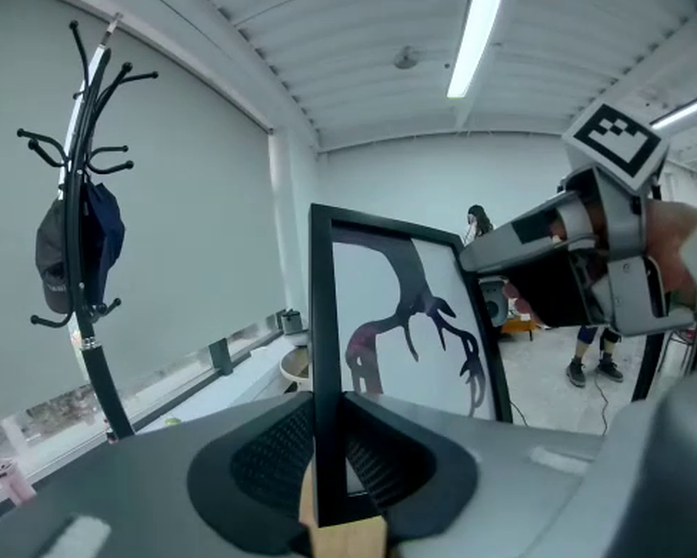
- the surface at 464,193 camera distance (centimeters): 272
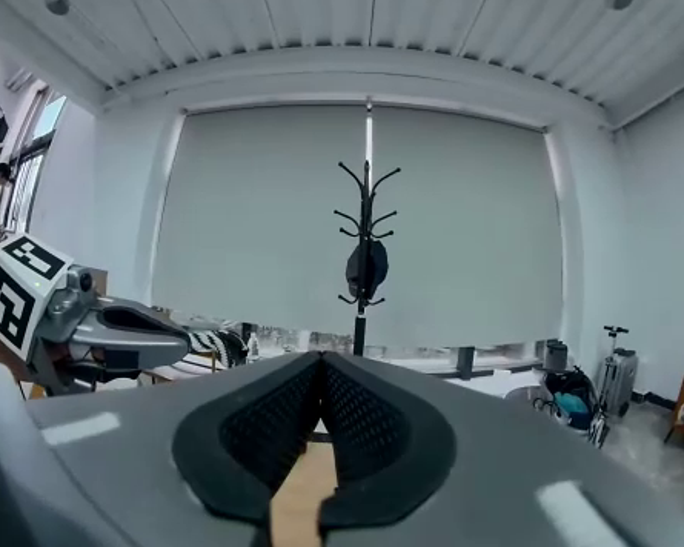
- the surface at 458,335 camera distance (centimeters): 163
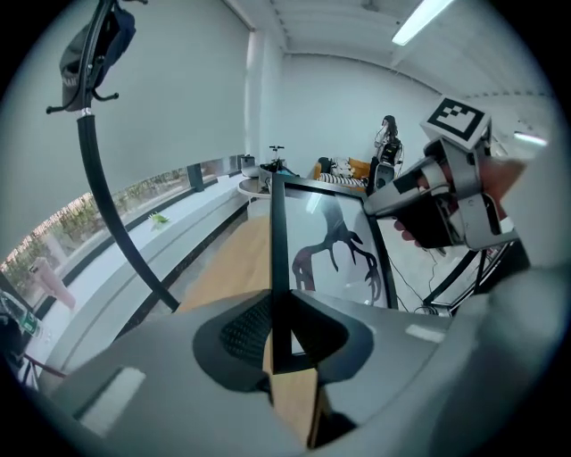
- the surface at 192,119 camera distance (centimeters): 81
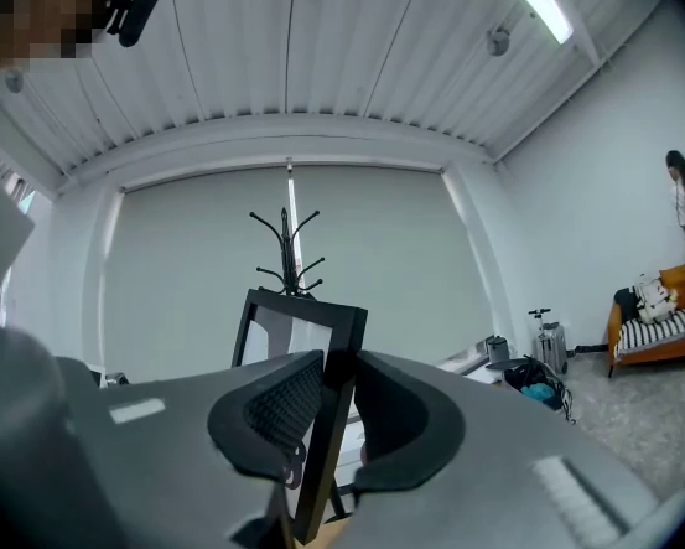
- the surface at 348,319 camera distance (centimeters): 11
